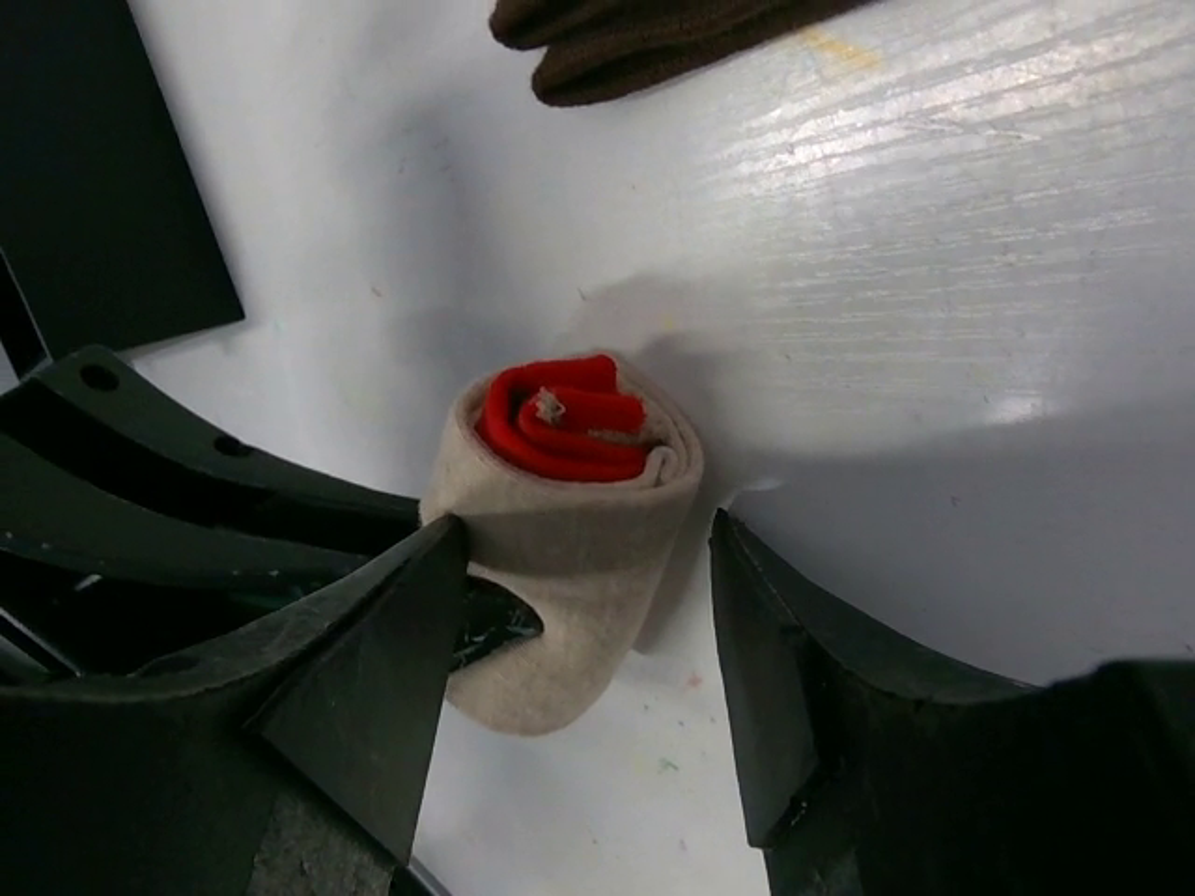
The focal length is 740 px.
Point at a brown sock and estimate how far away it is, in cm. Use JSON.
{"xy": [611, 47], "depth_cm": 11.2}
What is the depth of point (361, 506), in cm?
16.9
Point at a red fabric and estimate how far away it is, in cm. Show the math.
Position in the image: (549, 411)
Edge pixels: (479, 431), (644, 414)
Size in pixels = sqrt((644 - 479)**2 + (431 - 414)**2) = 166 px
Real size ~ 3.0 cm
Depth = focal length * real size / size in pixels = 740 * 3.0 / 166 = 13.4 cm
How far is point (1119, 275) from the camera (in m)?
0.085
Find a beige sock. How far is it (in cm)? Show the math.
Position in the image: (583, 549)
Edge pixels: (428, 491), (656, 585)
Size in pixels = sqrt((656 - 428)**2 + (585 - 491)**2) = 247 px
Real size ~ 4.9 cm
Depth = focal length * real size / size in pixels = 740 * 4.9 / 247 = 14.7 cm
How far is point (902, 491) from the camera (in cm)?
11.7
